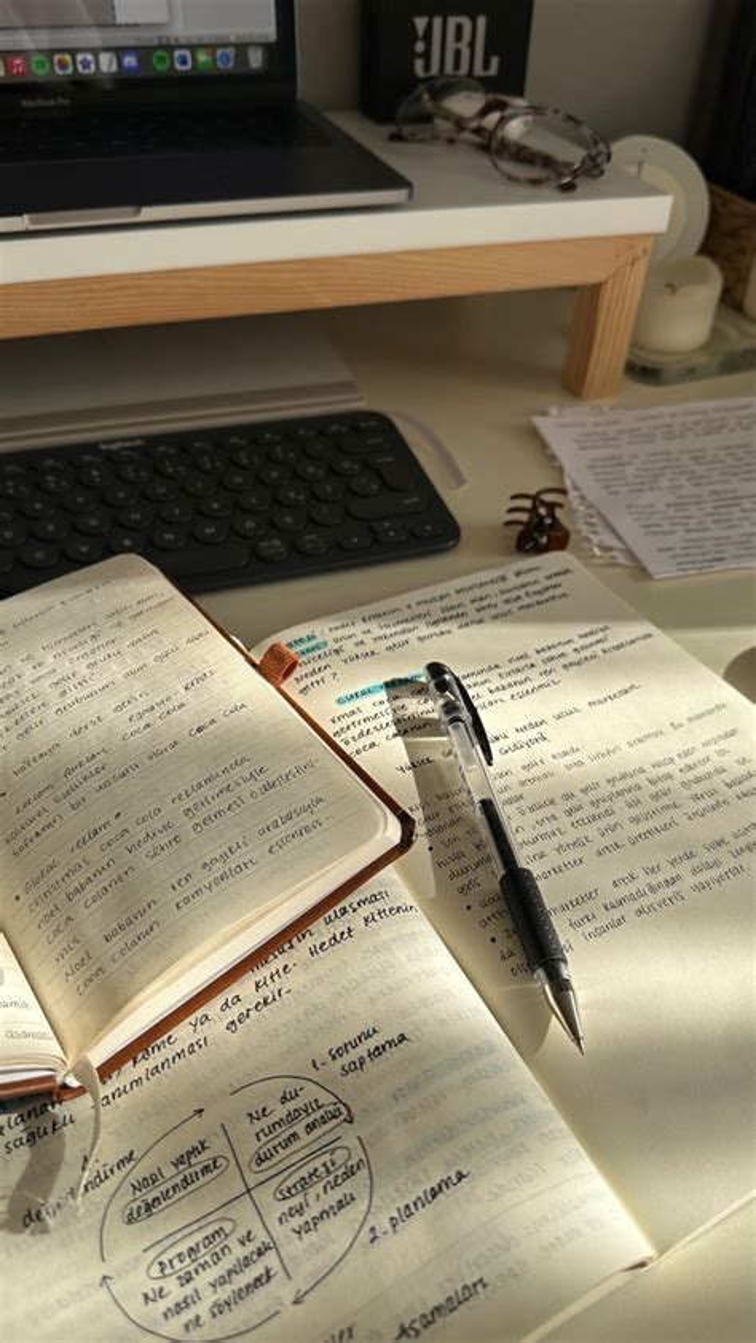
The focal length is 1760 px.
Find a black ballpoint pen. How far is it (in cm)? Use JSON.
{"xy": [504, 847], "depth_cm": 61.3}
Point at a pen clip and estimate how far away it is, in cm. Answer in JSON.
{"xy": [476, 723], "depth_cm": 65.3}
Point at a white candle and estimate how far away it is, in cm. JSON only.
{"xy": [678, 305], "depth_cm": 89.1}
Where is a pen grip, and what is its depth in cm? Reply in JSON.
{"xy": [530, 917], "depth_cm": 59.4}
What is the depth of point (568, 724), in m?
0.667
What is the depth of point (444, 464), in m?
0.816
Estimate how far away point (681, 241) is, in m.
0.976
